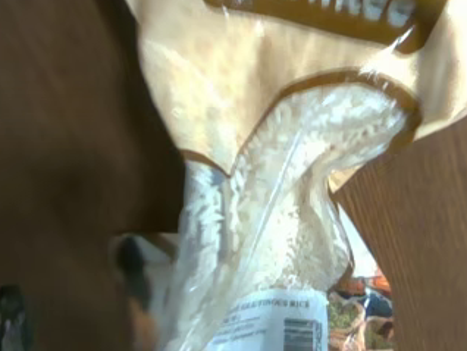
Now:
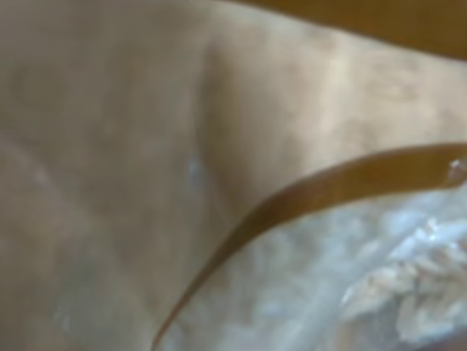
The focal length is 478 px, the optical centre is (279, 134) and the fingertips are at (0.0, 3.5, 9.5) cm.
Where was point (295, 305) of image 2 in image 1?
[292, 138]
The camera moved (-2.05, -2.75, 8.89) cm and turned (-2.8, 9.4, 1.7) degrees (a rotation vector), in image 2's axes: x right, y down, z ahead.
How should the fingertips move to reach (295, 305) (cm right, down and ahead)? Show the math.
Match in image 1: (292, 138)
Lens distortion: small
With the camera's turn undone = (292, 138) rotated by (2.8, -9.4, -1.7) degrees = (213, 115)
Parallax in y = 115 - 305 = -190 px
Pixels from centre = 115 - 134 = -19 px
Depth = (focal length × move down - pixels from centre × move ahead) / parallax = (478 × (-2.75) - (-19) × 8.89) / (-190) = (-1314.5 - (-168.91)) / (-190) = -1145.59 / (-190) = 6.0 cm
Right of the camera = (x - centre x) × depth / focal length = (295 - 279) × 6.0 / 478 = 0.2 cm
Down from the camera = (y - centre y) × depth / focal length = (305 - 134) × 6.0 / 478 = 2.1 cm
Offset = (right, down, depth) - fingertips = (0.2, 2.1, 6.0) - (0.0, 3.5, 9.5) = (0.2, -1.4, -3.5) cm
Between the fingers? no
